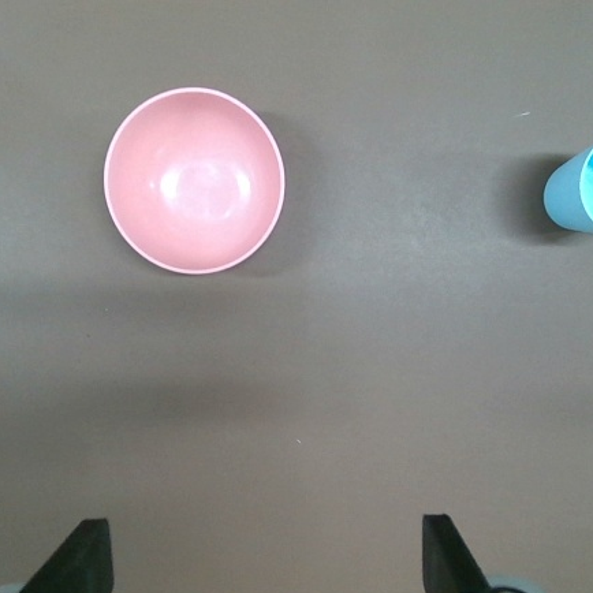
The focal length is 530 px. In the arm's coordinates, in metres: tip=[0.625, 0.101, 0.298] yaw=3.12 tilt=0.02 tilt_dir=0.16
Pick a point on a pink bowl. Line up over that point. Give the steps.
Pink bowl: at (194, 182)
Going straight down, the gripper lands at: (295, 357)
Error right in the picture ~ -0.079 m
Error up in the picture ~ 0.148 m
Picture right, in the arm's axes = (cos(yaw), sin(yaw)) = (cos(3.12), sin(3.12)) = (-1.000, 0.022)
Picture up, in the arm's axes = (-sin(yaw), cos(yaw)) = (-0.022, -1.000)
Move = error right * picture right + error up * picture up = -0.079 * (-1.000, 0.022) + 0.148 * (-0.022, -1.000) = (0.076, -0.150) m
Target = tip + move = (0.625, 0.101) + (0.076, -0.150) = (0.701, -0.049) m
Length of the move = sqrt(0.076**2 + (-0.150)**2) = 0.168 m
Lined up already (within 0.02 m)? 0.168 >= 0.02, so no
